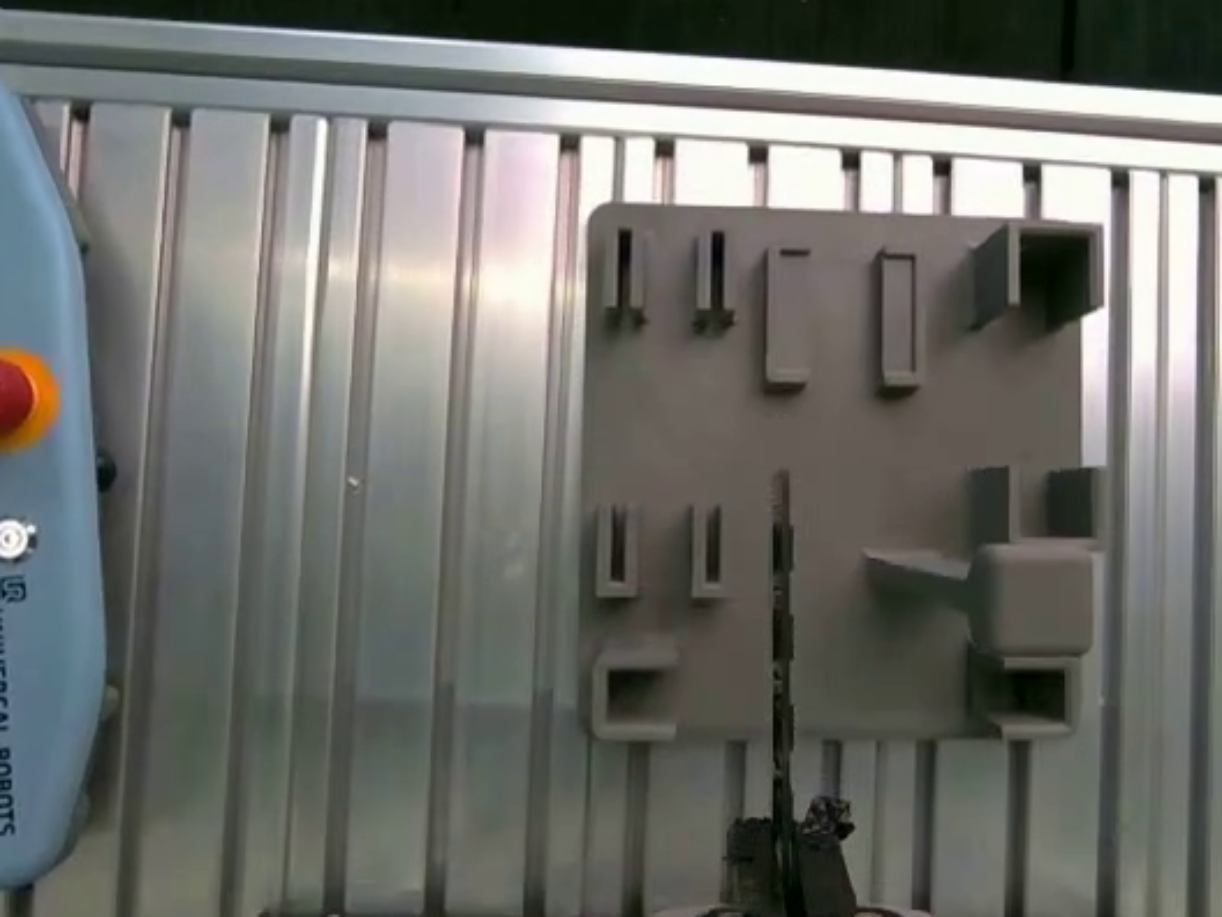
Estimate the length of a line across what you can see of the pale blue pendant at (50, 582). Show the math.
Real span ≈ 25.2 cm
Opposite edges: (50, 170), (50, 869)
Apparent span = 869 - 170 = 699 px
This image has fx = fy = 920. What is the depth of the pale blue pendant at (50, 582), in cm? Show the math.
Depth = focal length · real span / apparent span = 920 · 25.2 / 699 = 33.2 cm
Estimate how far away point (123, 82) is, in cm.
36.9
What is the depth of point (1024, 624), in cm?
23.8
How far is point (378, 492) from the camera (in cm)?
37.0
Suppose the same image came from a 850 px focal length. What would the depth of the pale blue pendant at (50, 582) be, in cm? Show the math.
Depth = focal length · real span / apparent span = 850 · 25.2 / 699 = 30.6 cm
